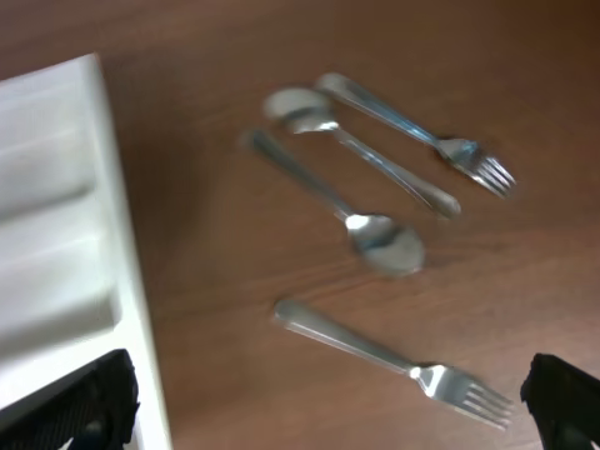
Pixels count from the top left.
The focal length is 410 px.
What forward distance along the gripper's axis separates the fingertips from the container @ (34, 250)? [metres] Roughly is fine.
0.23 m

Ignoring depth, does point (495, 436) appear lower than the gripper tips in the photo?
yes

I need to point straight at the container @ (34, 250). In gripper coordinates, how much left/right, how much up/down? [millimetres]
left by 257 mm and down by 94 mm

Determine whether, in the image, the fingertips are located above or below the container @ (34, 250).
below

